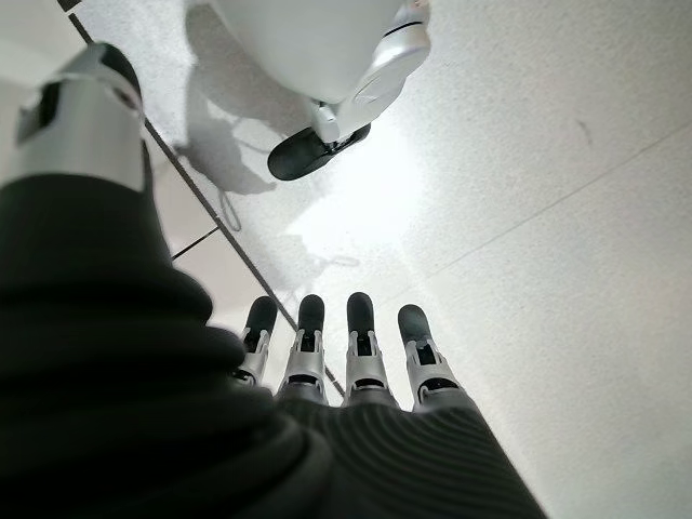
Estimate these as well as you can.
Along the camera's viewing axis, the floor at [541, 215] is 25.2 inches out.
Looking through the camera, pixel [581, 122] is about 24.0 inches away.
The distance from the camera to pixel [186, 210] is 17.2 inches.
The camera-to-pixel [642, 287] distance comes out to 27.0 inches.
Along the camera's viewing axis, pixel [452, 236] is 25.0 inches out.
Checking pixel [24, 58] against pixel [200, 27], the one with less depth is pixel [24, 58].
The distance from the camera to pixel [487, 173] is 24.2 inches.
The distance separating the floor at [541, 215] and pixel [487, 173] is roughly 5.3 inches.
